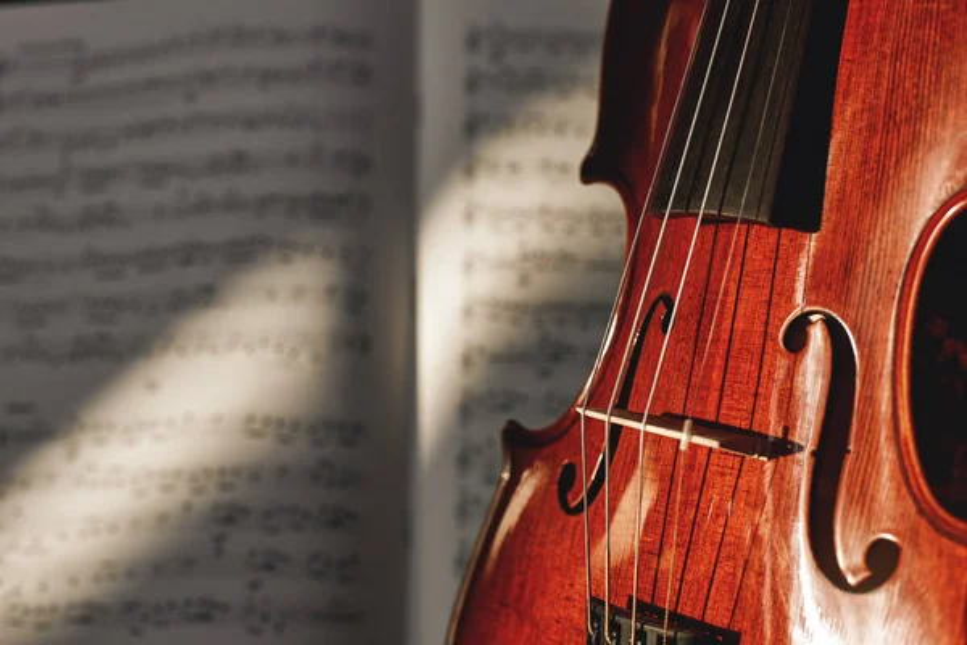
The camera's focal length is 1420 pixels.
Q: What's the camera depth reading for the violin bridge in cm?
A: About 27.1 cm.
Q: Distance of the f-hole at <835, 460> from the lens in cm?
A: I'd estimate 25.7 cm.
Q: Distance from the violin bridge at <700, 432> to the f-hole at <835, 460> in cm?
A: Best guess: 2.7 cm.
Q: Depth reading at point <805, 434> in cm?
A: Roughly 26.0 cm.
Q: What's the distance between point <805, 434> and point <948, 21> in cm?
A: About 8.0 cm.
